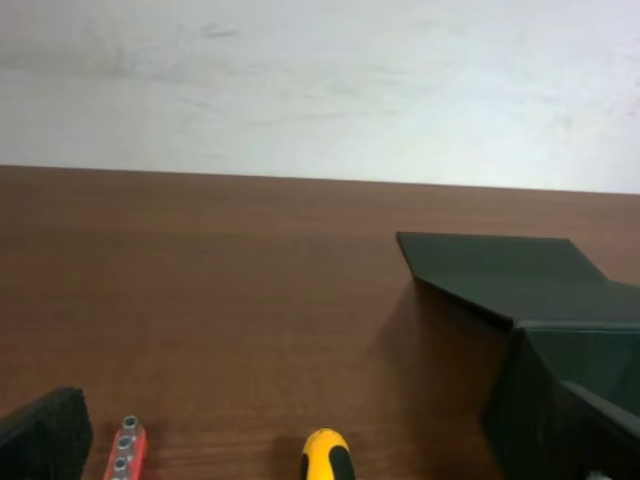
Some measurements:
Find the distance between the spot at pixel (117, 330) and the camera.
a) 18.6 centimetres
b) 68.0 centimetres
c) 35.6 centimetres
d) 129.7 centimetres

c

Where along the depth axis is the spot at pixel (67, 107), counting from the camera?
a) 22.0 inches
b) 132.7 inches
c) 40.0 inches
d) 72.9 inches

a

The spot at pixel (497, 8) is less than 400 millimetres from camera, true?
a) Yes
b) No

b

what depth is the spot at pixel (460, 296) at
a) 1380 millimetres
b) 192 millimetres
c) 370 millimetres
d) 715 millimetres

c

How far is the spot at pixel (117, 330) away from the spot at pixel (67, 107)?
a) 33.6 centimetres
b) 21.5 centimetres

a

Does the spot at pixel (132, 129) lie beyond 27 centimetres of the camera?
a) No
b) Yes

b

